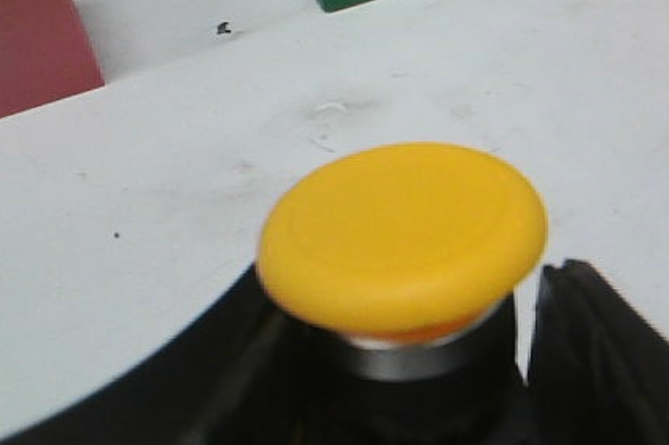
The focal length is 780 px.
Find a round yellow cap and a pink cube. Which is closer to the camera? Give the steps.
Round yellow cap: at (407, 237), depth ≈ 9.8 cm
Pink cube: at (11, 51), depth ≈ 28.4 cm
Comparison: 9.8 < 28.4
Closer to the camera: round yellow cap
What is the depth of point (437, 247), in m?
0.096
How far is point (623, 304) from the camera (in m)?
0.099
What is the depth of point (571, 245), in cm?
26.9
